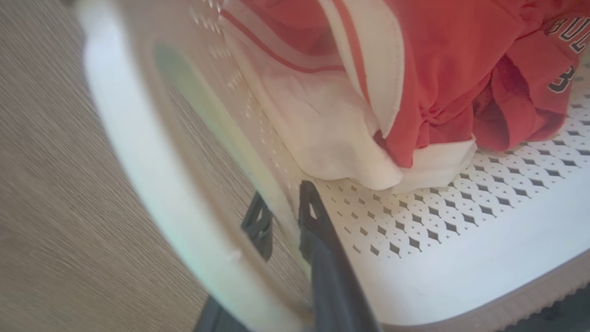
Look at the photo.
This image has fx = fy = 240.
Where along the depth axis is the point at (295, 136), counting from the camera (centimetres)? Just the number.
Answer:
14.8
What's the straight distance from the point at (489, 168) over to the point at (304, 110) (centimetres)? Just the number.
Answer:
13.0
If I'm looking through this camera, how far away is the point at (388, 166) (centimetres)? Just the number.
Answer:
13.1
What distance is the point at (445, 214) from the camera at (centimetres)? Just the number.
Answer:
14.8
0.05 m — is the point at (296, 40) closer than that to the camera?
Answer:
No
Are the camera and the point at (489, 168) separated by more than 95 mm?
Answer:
Yes
